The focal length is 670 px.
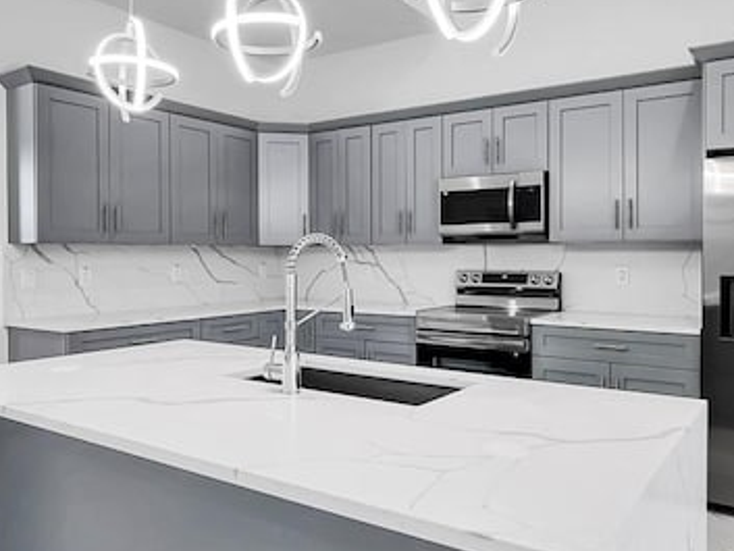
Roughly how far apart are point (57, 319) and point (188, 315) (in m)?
0.74

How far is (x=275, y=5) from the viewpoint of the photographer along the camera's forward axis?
2278 mm

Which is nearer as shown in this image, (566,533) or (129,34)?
(566,533)

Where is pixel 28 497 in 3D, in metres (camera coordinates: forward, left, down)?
(2.20, 1.10, 0.72)

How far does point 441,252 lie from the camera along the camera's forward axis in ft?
15.5

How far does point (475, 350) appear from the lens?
3.91 metres

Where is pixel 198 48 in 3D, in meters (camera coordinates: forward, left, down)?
(4.95, 1.24, -1.68)

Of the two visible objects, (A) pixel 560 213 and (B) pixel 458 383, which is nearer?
(B) pixel 458 383

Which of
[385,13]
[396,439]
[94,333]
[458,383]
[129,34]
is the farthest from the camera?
[385,13]

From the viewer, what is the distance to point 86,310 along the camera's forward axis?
13.8 ft

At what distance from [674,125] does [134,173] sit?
3153mm

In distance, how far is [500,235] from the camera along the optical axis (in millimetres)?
4135

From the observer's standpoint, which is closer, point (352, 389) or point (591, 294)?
point (352, 389)

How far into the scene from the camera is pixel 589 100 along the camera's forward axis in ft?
12.6

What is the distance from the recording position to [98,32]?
4237mm

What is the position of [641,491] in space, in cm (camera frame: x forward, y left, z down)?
(111, -46, 36)

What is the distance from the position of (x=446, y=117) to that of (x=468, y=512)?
3653mm

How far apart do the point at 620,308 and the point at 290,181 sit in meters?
2.52

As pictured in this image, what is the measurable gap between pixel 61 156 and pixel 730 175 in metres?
3.47

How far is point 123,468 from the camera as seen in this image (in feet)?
6.33

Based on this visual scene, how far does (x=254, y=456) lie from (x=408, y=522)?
1.34 feet

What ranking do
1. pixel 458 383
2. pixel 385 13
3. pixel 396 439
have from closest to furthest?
1. pixel 396 439
2. pixel 458 383
3. pixel 385 13

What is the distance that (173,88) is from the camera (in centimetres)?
476
